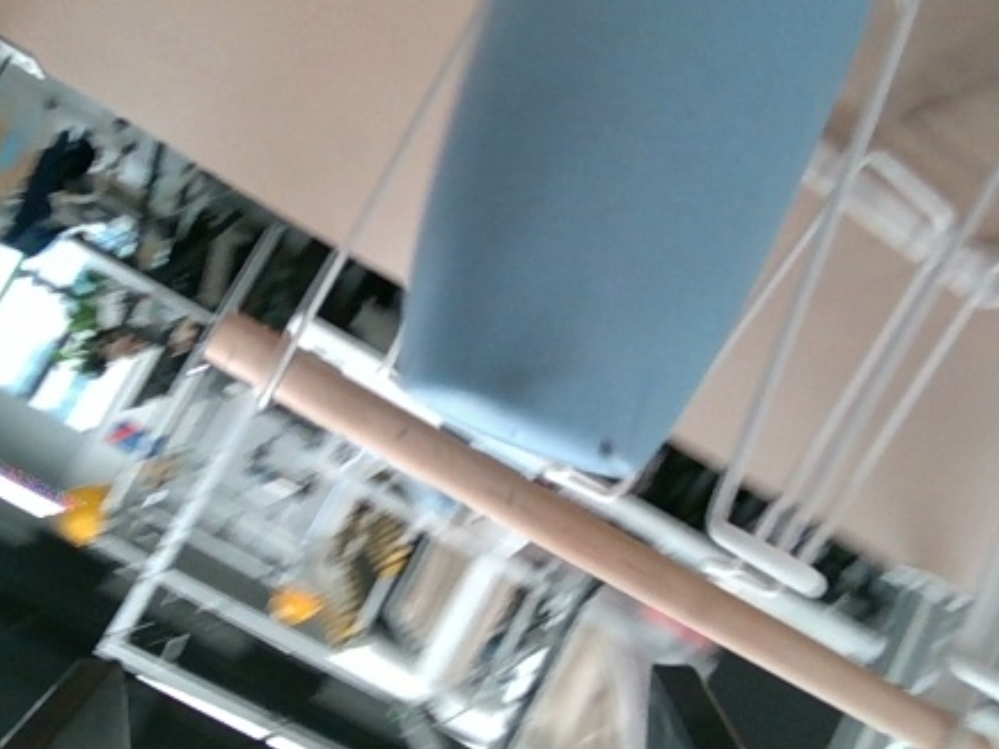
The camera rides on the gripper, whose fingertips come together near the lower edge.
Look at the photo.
TCP delta to the wooden rod (cm; count right and down and forward as positive): 5.6, -1.4, 6.7
offset to the cup, gripper frame (cm; positive means right and down and forward): 4.4, -10.0, -0.4
